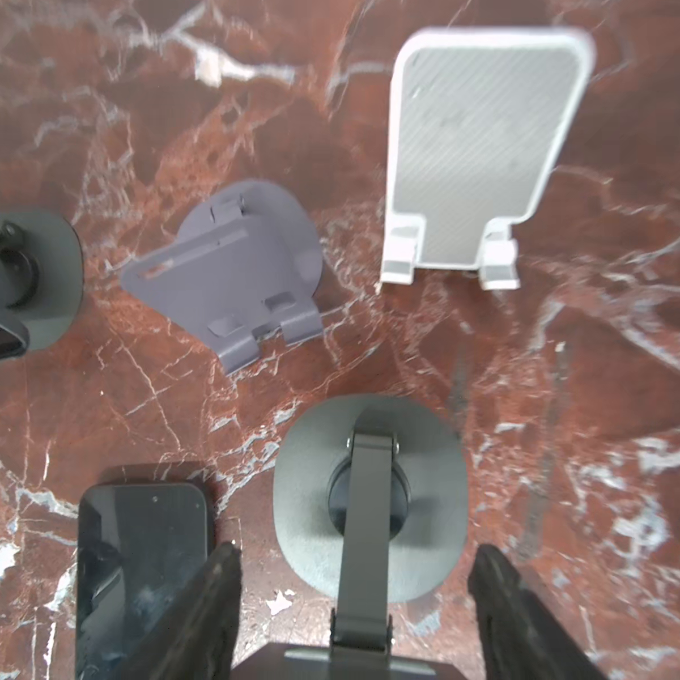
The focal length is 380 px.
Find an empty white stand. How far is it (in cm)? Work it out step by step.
Pixel: (481, 140)
Opposite edges: (388, 151), (556, 160)
Size in the image = √((556 - 388)² + (160 - 151)²) = 168 px
Physical size ≈ 6.6 cm
Distance from the camera = focal length · physical size / size in the image = 380 · 6.6 / 168 = 14.9 cm
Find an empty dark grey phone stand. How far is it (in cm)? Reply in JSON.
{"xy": [304, 471], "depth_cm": 16.4}
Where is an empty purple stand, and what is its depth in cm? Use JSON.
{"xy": [246, 276], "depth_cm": 15.8}
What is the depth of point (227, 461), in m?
0.210
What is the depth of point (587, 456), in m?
0.199
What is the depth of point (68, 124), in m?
0.238
